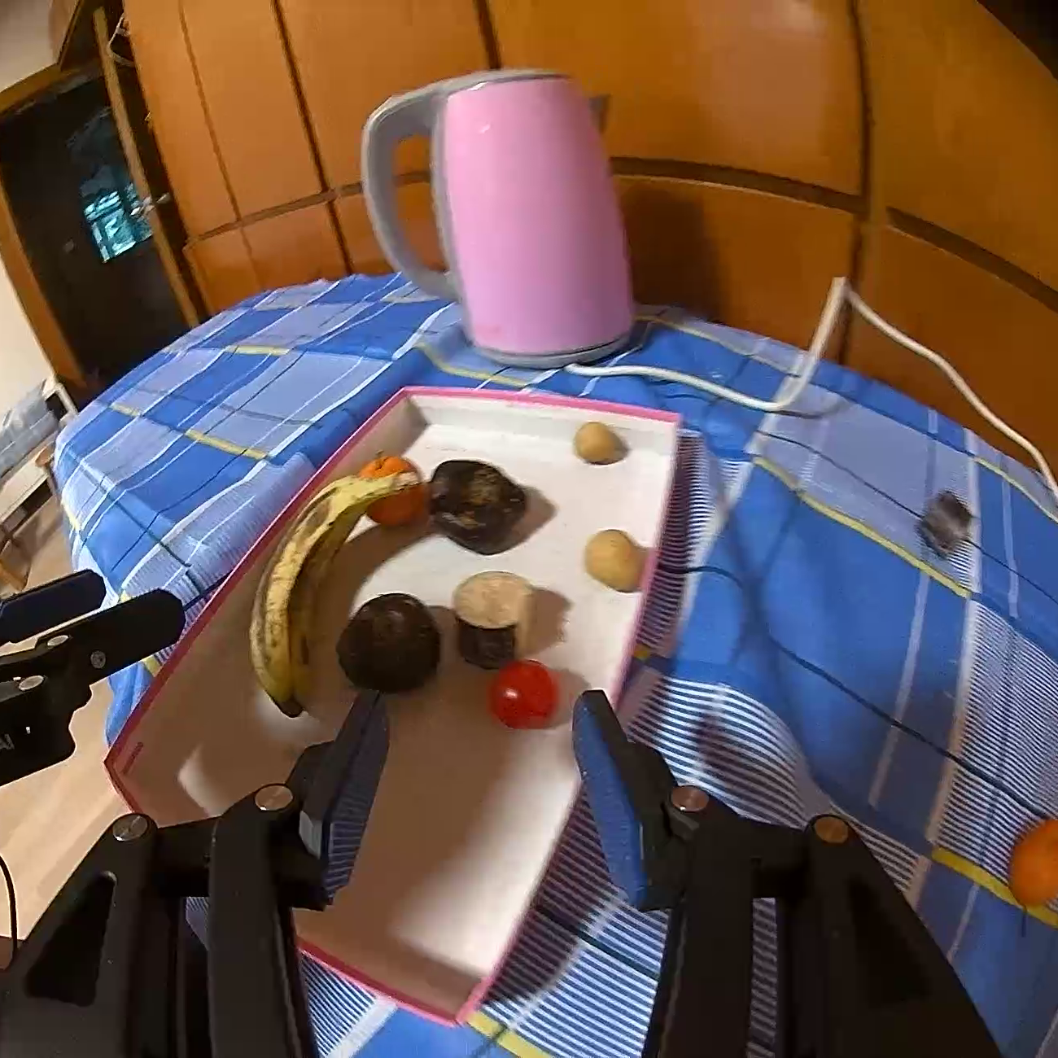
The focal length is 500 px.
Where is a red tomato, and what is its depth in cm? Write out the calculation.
Pixel: (524, 692)
Endpoints: (488, 694), (559, 694)
Size in the image = 559 - 488 = 71 px
Actual size ~ 2.6 cm
Distance from the camera = focal length * actual size / size in the image = 500 * 2.6 / 71 = 18.3 cm
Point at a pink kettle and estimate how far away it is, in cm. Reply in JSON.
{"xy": [532, 219], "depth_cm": 28.8}
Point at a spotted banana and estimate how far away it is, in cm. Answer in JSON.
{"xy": [304, 585], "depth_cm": 22.9}
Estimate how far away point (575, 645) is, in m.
0.210
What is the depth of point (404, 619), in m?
0.203
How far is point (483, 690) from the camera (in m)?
0.204
